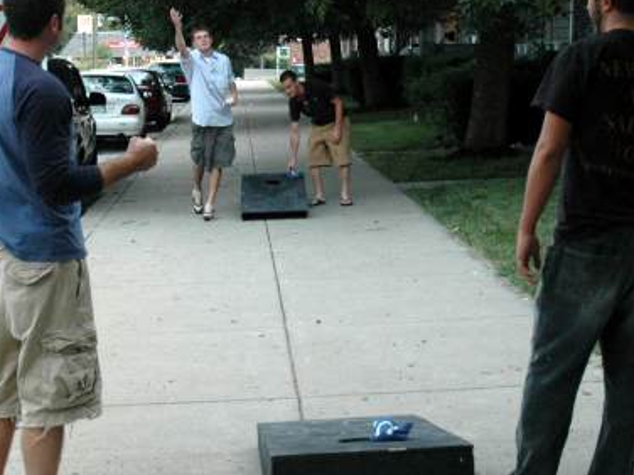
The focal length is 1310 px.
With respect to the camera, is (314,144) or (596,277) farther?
(314,144)

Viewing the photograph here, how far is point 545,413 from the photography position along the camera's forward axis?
450 cm

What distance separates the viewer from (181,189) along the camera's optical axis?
16.4m

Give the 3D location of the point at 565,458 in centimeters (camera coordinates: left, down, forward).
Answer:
(-103, 92, 543)

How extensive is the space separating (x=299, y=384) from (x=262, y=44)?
572 inches

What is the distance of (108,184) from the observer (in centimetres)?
436

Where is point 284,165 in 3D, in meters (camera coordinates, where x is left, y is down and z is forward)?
(0.50, -1.08, 19.79)

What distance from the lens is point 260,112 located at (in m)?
39.8

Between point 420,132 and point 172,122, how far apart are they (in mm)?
12511

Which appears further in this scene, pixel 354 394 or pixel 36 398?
pixel 354 394

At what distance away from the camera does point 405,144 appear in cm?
2228

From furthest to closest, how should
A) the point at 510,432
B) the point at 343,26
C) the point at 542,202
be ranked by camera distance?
the point at 343,26 > the point at 510,432 > the point at 542,202

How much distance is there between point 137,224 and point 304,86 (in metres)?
2.28

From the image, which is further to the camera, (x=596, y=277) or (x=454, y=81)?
(x=454, y=81)

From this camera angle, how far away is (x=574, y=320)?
14.5 ft

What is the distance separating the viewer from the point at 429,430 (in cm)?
478

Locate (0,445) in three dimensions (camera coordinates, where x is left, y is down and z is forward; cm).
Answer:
(112, 73, 466)

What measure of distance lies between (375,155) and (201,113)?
789cm

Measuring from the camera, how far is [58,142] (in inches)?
165

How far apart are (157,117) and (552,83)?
26677 mm

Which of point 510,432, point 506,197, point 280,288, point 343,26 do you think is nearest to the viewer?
point 510,432

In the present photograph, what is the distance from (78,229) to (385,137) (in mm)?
20189

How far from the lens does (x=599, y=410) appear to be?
6132 mm
